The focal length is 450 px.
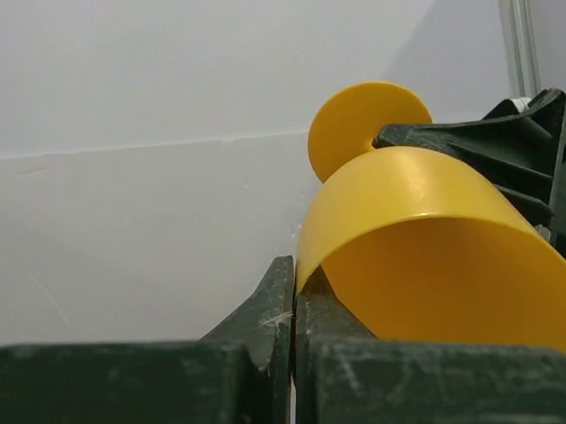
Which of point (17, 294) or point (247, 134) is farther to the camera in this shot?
point (247, 134)

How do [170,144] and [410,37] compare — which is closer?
[170,144]

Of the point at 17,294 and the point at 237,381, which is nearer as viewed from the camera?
the point at 237,381

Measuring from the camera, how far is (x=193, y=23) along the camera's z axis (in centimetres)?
50.1

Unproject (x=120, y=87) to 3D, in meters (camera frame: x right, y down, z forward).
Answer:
(-0.167, -0.128, 0.466)

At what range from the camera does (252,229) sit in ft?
1.70

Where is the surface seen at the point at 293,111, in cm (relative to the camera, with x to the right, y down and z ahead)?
(1.3, -12.3, 54.7)

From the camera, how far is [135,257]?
1.515ft

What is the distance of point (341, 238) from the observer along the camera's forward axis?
116mm

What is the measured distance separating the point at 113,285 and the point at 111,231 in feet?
0.18

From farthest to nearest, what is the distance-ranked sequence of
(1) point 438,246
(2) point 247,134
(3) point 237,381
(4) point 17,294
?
(2) point 247,134 > (4) point 17,294 > (1) point 438,246 > (3) point 237,381

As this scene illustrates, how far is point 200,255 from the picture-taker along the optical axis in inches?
19.30

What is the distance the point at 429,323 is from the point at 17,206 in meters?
0.40

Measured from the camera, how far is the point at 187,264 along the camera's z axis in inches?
19.04

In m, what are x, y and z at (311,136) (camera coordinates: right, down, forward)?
(0.017, -0.045, 0.268)

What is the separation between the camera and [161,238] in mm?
474

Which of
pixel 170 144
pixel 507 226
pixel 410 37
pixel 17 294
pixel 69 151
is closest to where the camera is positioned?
pixel 507 226

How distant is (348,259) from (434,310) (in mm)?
38

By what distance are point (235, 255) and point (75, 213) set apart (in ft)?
0.56

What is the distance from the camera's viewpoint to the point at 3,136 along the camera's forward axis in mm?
420

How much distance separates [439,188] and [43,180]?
414 mm

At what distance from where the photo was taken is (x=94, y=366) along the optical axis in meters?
0.03

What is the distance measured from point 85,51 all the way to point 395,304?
0.42 meters
